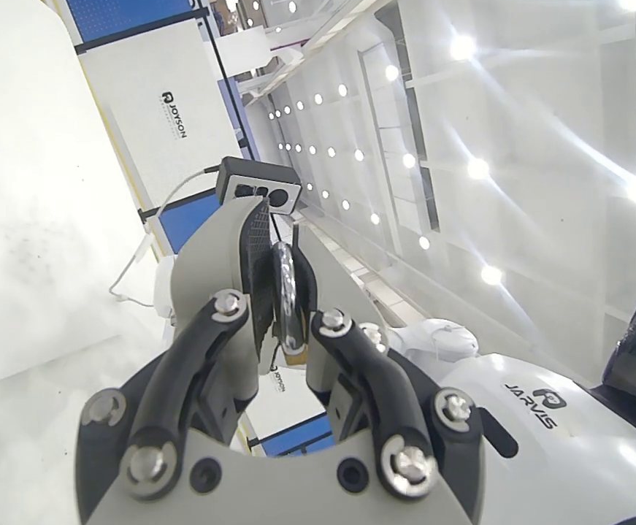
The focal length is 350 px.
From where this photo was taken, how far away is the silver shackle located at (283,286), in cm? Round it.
11 cm.
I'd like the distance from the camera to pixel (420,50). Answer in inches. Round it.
173 in.
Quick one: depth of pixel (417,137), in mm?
5146 mm.
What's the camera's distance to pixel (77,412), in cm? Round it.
30 cm.
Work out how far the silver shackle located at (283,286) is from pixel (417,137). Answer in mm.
5569 mm.
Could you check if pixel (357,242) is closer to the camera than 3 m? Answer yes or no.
No.
